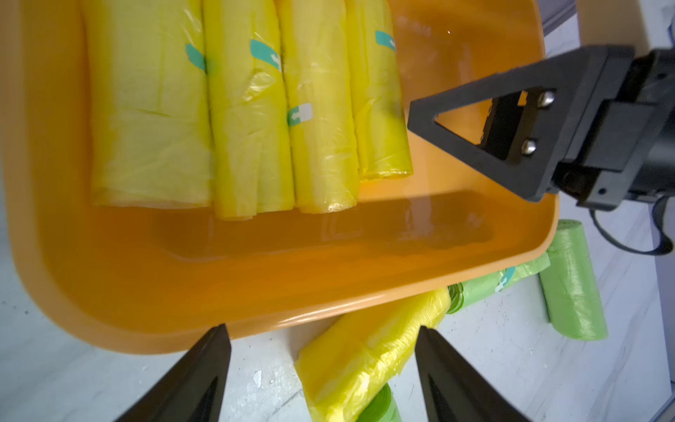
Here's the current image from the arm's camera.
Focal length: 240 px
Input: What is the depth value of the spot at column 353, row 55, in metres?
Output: 0.168
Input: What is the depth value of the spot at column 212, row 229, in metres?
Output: 0.167
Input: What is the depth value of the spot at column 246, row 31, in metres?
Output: 0.134
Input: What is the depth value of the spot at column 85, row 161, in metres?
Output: 0.108
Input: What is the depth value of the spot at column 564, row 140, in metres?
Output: 0.120
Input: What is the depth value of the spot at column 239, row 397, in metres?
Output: 0.170
